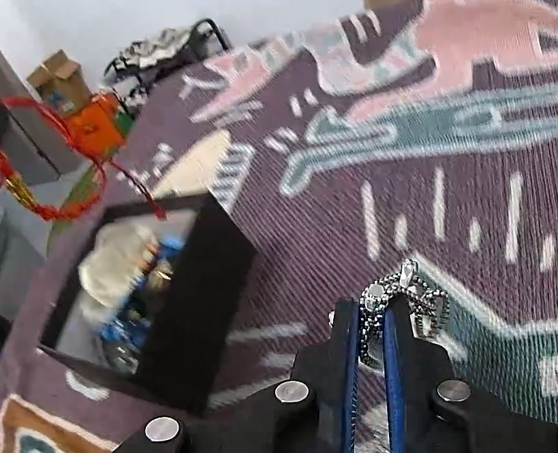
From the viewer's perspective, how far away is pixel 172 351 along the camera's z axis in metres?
0.20

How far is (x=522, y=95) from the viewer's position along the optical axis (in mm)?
258

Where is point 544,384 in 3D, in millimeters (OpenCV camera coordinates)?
(110, 71, 146)

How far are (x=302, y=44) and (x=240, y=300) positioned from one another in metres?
0.29

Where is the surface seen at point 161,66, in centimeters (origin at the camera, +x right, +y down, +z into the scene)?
(-56.3, -71.2, 178.0)

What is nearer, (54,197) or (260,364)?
(260,364)

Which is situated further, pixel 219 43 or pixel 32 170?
pixel 32 170

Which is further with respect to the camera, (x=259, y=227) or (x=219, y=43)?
(x=219, y=43)

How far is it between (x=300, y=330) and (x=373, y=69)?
254 mm

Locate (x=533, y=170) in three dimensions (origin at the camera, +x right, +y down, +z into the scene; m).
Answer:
(0.150, -0.033, 0.215)

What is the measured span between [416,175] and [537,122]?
9.3cm

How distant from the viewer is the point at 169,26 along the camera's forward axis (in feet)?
6.01

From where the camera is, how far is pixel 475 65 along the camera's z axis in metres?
0.30

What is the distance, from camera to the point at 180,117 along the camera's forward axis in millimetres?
467

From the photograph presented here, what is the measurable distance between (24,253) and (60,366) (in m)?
1.36

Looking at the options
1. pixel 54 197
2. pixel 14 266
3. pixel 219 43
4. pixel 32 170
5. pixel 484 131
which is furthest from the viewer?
pixel 32 170

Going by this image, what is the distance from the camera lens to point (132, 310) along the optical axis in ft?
0.77

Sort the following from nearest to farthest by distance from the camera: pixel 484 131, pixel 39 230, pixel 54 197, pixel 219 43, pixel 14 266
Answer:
pixel 484 131 → pixel 14 266 → pixel 219 43 → pixel 39 230 → pixel 54 197

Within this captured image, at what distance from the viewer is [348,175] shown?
28.4cm

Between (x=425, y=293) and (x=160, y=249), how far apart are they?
150 mm

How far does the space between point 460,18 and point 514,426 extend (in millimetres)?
360

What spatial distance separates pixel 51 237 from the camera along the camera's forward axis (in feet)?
7.13

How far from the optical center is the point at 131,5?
1784 millimetres
